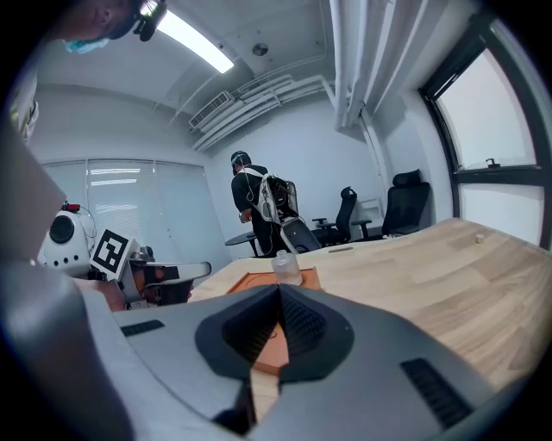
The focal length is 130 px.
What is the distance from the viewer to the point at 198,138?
95.41 inches

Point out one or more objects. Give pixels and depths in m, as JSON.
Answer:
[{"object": "box", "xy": [307, 278], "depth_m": 0.331}]

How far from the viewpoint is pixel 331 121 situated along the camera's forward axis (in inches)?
70.47

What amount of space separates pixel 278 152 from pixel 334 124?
1047 mm

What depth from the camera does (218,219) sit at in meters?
2.71

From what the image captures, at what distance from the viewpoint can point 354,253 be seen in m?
0.51

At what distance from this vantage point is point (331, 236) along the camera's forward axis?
1.62 m

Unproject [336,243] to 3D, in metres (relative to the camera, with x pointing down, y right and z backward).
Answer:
(0.326, 0.805, -1.690)

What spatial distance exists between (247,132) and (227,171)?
3.024ft

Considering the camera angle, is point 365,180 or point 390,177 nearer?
point 390,177

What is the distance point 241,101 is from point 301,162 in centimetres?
143.1

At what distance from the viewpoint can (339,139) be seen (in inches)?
71.39

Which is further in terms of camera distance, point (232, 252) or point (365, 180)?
point (232, 252)

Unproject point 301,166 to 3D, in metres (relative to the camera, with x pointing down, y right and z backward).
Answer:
(-0.893, 0.393, -2.093)

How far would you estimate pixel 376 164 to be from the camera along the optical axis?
143.1cm

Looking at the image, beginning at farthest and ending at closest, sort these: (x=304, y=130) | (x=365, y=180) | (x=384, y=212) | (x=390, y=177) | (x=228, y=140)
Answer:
(x=228, y=140) → (x=304, y=130) → (x=365, y=180) → (x=384, y=212) → (x=390, y=177)

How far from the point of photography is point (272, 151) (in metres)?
2.21

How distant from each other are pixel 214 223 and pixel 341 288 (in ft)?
8.82
